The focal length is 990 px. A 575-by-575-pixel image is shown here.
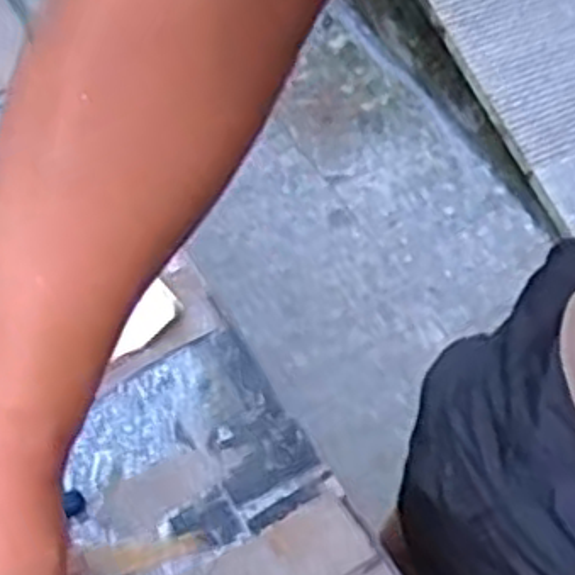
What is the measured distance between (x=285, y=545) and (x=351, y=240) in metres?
1.11

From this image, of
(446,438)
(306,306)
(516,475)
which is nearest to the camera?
(516,475)

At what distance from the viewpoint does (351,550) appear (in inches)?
24.73

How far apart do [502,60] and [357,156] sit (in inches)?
11.73

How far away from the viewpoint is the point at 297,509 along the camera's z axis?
642mm

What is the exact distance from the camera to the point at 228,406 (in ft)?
2.20

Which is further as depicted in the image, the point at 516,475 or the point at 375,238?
the point at 375,238

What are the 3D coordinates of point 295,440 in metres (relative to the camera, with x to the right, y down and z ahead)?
(0.005, 0.102, 0.665)

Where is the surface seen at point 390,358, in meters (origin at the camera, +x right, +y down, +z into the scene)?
(0.155, 0.108, 1.531)

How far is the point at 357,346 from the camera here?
5.017ft

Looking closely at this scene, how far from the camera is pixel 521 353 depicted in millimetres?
679

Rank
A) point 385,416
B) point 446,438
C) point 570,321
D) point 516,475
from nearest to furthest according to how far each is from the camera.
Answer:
point 570,321 < point 516,475 < point 446,438 < point 385,416

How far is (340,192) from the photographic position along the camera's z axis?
1763 mm

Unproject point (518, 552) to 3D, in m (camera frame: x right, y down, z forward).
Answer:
(0.158, 0.183, 0.707)

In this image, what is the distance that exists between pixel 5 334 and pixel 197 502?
12.18 inches

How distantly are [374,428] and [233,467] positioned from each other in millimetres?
811

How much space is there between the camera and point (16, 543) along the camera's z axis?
37.3cm

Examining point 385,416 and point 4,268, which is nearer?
point 4,268

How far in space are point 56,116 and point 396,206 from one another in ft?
4.65

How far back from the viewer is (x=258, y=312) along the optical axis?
1.65m

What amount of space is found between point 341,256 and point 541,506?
41.47 inches

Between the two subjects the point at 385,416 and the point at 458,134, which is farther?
the point at 458,134

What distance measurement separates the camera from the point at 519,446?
2.165 feet
